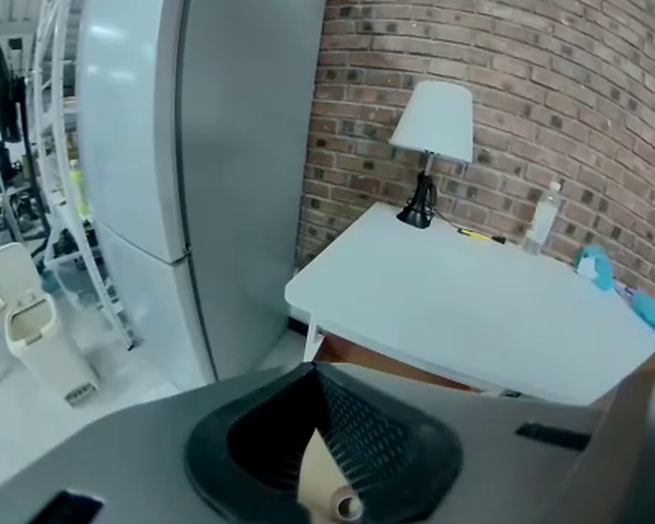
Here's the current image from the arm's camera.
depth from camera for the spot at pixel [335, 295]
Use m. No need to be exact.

approximately 0.30 m

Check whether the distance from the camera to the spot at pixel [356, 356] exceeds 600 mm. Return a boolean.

false

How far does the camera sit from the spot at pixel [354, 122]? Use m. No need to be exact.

approximately 0.69 m

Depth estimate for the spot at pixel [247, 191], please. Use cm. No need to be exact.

approximately 53 cm

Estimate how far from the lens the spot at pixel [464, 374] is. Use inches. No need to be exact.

approximately 9 in

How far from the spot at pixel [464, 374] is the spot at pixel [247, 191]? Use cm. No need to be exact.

approximately 55 cm

